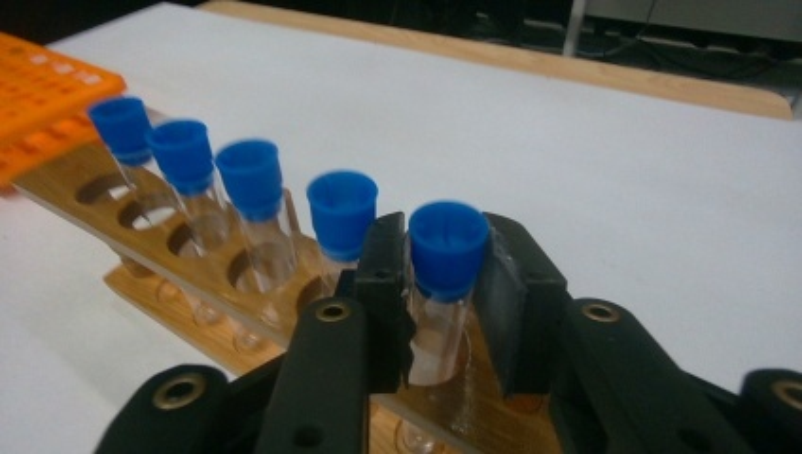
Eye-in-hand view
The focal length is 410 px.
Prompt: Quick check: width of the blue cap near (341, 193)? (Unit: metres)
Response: 0.013 m

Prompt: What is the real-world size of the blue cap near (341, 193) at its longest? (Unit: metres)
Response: 0.019 m

